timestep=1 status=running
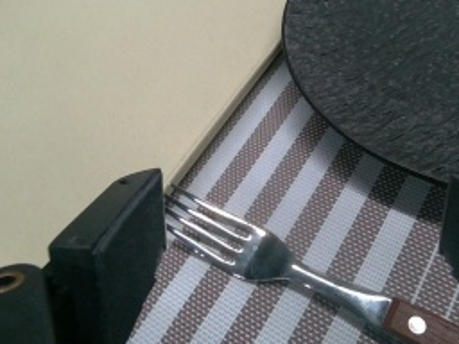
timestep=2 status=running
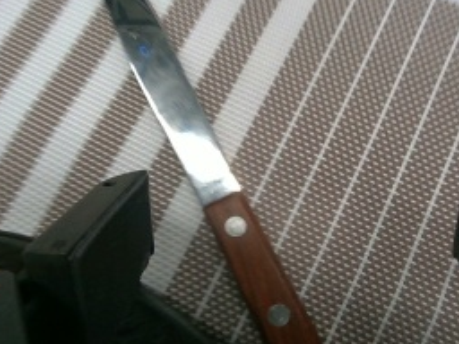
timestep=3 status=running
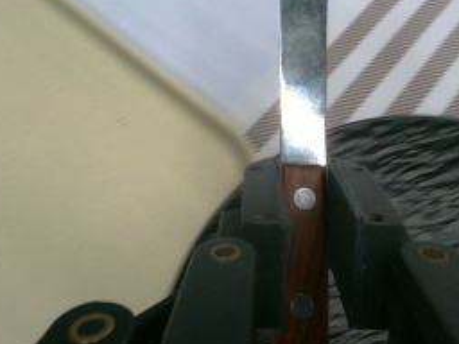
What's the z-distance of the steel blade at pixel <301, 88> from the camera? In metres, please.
0.098 metres
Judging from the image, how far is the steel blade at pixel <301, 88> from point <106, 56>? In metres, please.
0.144 metres
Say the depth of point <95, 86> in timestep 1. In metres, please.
0.252 metres
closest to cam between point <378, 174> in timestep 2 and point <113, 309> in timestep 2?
point <113, 309> in timestep 2
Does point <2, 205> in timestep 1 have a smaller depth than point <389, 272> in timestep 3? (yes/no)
no
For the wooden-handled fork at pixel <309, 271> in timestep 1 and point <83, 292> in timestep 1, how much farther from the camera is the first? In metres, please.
0.093 metres
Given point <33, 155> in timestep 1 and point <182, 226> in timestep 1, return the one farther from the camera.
point <33, 155> in timestep 1
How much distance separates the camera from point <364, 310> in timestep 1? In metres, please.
0.147 metres
